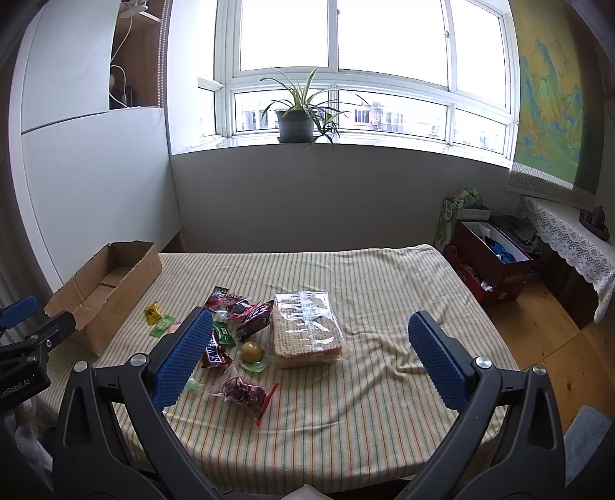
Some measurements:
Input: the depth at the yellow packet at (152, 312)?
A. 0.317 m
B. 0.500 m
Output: A.
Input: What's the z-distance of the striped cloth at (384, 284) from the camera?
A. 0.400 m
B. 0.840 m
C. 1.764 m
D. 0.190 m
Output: A.
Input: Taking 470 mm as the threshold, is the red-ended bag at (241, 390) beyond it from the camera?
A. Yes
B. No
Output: B.
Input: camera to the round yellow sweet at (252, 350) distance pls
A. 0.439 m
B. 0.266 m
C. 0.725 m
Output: B.
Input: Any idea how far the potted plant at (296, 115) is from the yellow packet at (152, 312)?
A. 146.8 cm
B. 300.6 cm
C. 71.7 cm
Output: C.
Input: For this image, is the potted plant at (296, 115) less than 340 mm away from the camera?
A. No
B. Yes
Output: A.
